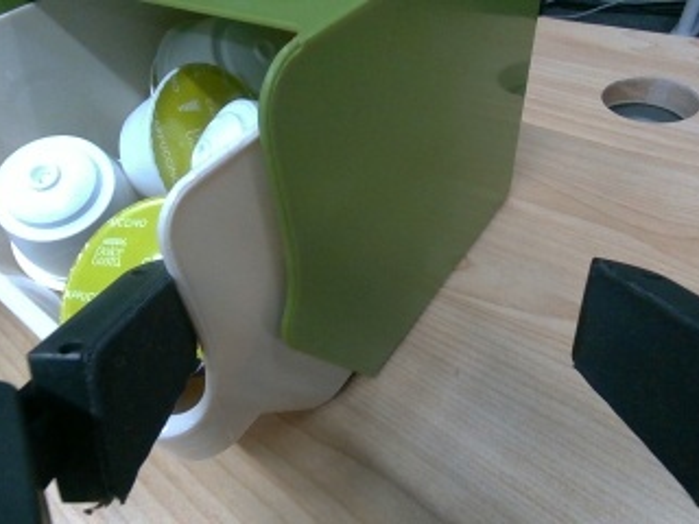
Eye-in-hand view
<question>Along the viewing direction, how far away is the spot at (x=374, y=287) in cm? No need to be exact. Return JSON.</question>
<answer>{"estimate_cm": 15}</answer>
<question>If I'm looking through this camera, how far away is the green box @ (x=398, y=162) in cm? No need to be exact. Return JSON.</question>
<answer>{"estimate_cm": 13}</answer>
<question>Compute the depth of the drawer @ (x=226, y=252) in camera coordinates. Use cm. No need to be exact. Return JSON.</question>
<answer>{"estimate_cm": 8}</answer>
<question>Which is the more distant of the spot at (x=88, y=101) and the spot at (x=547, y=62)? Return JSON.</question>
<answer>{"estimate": "spot at (x=547, y=62)"}</answer>
